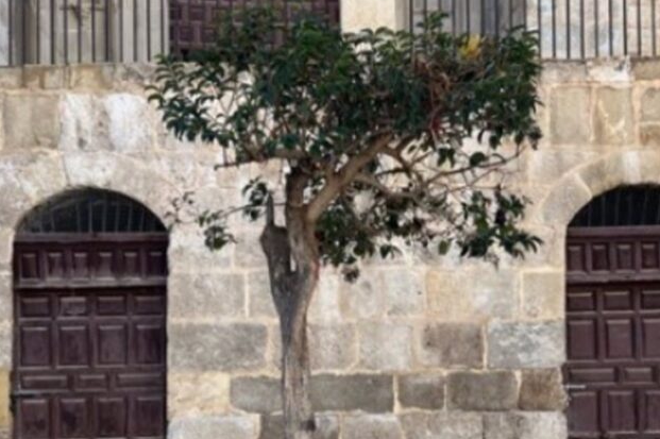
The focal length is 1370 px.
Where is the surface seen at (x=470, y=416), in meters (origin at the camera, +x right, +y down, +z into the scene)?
(1.06, 1.48, 10.30)

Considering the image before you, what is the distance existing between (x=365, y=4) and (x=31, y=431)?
4.18 meters

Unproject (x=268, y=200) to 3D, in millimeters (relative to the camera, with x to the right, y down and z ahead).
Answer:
(-316, -98, 7068)

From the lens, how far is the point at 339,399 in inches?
407

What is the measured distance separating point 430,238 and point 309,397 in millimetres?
1158

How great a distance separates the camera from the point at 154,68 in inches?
419

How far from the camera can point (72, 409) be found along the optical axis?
1052 centimetres

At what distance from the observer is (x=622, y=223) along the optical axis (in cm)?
1070

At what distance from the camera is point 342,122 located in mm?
6718

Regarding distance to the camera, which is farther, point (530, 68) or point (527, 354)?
point (527, 354)

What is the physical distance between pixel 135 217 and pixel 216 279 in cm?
86

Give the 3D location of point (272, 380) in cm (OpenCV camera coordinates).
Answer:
(-43, 121, 1037)

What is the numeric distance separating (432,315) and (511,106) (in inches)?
152

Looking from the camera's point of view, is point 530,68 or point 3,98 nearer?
point 530,68

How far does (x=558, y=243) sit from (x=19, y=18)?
20.7 feet

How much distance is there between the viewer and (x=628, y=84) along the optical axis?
415 inches

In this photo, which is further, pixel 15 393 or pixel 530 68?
pixel 15 393

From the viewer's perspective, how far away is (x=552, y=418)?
10.3 meters

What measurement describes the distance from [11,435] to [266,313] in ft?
7.01

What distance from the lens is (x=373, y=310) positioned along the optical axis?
10.4 m

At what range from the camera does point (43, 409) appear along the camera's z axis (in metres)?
10.5
